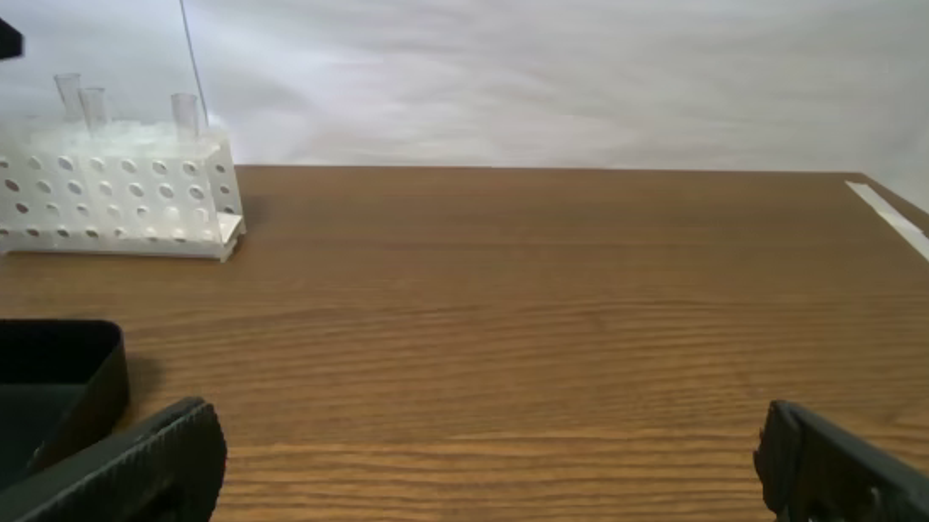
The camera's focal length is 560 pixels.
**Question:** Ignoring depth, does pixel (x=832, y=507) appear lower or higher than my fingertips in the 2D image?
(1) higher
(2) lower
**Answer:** 2

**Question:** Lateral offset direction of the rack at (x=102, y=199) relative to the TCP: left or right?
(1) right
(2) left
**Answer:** 2

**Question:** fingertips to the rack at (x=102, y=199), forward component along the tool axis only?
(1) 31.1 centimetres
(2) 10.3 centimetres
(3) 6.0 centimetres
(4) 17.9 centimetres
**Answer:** 1

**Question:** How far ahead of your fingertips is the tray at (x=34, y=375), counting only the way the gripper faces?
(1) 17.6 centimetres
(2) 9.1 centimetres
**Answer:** 1

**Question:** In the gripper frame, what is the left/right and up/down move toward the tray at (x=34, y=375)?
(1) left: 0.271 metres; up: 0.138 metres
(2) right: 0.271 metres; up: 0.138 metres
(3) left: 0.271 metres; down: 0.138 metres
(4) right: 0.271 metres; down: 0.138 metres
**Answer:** 3

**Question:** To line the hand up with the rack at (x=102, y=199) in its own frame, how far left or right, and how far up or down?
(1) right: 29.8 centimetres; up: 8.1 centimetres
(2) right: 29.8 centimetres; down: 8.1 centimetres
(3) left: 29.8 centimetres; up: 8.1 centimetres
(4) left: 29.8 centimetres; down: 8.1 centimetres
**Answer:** 4

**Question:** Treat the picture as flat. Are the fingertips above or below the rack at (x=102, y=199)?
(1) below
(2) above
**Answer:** 1

